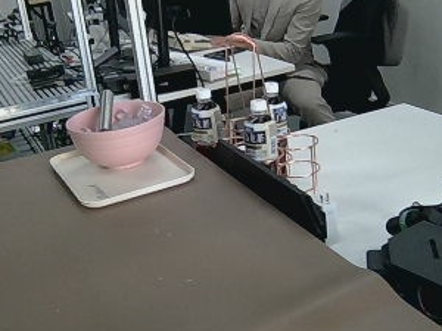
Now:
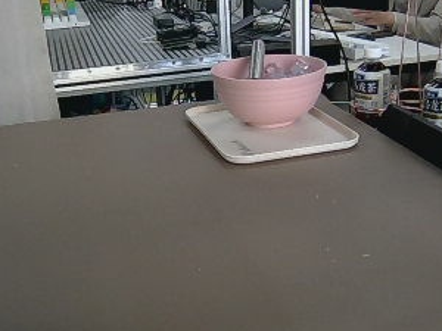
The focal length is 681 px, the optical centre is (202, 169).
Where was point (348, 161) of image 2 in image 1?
[185, 194]
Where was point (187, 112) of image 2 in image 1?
[51, 160]
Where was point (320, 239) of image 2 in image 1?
[155, 270]
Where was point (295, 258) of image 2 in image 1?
[133, 290]
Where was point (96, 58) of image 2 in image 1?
out of view
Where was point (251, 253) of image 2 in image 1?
[99, 291]
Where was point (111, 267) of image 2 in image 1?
out of view
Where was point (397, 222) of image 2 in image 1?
[215, 248]
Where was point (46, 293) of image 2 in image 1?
out of view
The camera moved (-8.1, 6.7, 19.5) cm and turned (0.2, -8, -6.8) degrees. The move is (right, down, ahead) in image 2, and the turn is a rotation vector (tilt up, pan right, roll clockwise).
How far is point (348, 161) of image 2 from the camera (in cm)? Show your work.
Same point in image 1: (185, 194)
Lens distortion: small
Corrected for the turn = (185, 194) rotated by (-0.2, 8, 6.8) degrees = (277, 200)
Parallax in x = 277 - 348 = -71 px
Pixels from centre = 277 - 202 = 75 px
Depth = (focal length * move right - pixels from centre * move ahead) / parallax = (681 * (-8.1) - 75 * 19.5) / (-71) = (-5516.1 - 1462.5) / (-71) = -6978.6 / (-71) = 98.3 cm
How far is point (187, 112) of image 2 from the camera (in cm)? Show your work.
Same point in image 1: (51, 160)
Lens distortion: small
Corrected for the turn = (51, 160) rotated by (-0.2, 8, 6.8) degrees = (150, 151)
Parallax in y = 151 - 112 = 39 px
Pixels from centre = 151 - 169 = -18 px
Depth = (focal length * move down - pixels from centre * move ahead) / parallax = (681 * 6.7 - (-18) * 19.5) / 39 = (4562.7 - (-351)) / 39 = 4913.7 / 39 = 126.0 cm
